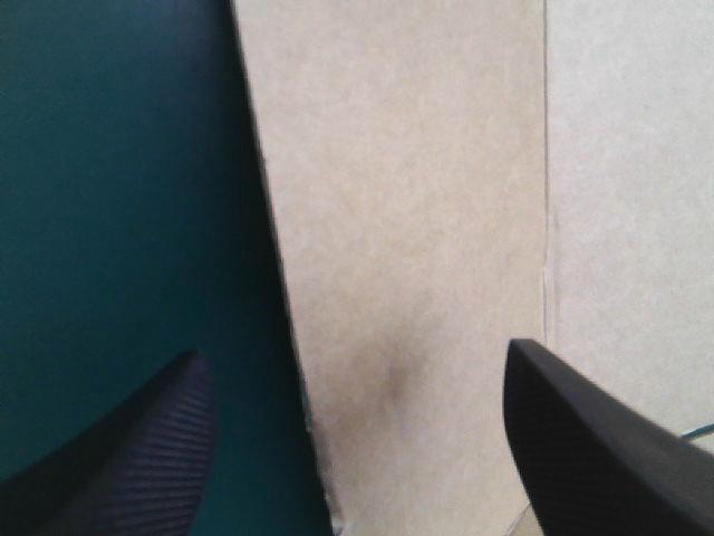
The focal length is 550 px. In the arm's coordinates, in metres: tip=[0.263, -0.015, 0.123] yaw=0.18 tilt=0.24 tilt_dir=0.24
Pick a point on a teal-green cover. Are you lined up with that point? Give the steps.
Teal-green cover: at (137, 248)
Spot straight below the gripper: (352, 369)
Gap right in the image ~ -0.047 m
Gap up in the image ~ 0.019 m
Image right, in the arm's axes = (cos(yaw), sin(yaw)) = (cos(0.18), sin(0.18)) = (0.984, 0.179)
Image up, in the arm's axes = (-sin(yaw), cos(yaw)) = (-0.179, 0.984)
Move = gap right * image right + gap up * image up = -0.047 * (0.984, 0.179) + 0.019 * (-0.179, 0.984) = (-0.050, 0.010) m
New position = tip + move = (0.263, -0.015) + (-0.050, 0.010) = (0.213, -0.005) m
Distance to move = sqrt((-0.050)**2 + 0.010**2) = 0.051 m
Lined up (within 0.02 m)? 0.051 >= 0.02, so no
